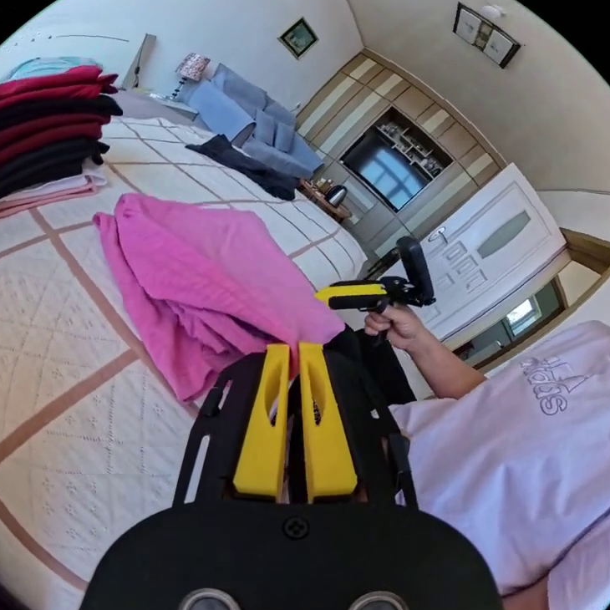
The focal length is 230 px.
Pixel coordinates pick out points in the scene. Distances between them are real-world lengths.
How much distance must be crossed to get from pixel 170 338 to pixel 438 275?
2.302 m

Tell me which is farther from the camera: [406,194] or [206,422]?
[406,194]

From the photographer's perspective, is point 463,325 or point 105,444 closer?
point 105,444

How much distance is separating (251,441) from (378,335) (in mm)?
362

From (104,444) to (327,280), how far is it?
521 mm

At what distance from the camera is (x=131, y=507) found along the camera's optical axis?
0.302 feet

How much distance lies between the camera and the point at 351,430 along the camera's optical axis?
7.1 cm

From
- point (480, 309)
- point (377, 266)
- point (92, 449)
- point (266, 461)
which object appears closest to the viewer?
point (266, 461)

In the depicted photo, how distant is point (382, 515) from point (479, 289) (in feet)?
7.931

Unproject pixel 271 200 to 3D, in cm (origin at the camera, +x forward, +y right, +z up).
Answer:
(68.9, -9.5, 32.2)

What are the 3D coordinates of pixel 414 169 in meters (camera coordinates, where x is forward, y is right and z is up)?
(3.175, 1.709, 2.159)

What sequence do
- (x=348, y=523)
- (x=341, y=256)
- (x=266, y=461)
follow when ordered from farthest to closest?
(x=341, y=256) → (x=266, y=461) → (x=348, y=523)

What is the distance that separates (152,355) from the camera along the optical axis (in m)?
0.170

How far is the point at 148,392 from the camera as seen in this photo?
0.506 ft

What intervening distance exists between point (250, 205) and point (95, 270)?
16.83 inches

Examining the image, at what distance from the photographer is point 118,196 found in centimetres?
27.5

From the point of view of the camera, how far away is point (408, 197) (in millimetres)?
3354

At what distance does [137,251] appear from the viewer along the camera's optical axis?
0.190 metres

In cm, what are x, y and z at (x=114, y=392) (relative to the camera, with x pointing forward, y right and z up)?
(13.4, -14.8, -6.2)

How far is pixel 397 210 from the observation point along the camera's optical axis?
3.454m

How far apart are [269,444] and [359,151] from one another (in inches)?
165.08

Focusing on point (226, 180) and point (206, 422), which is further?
point (226, 180)

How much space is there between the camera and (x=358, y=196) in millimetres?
3506
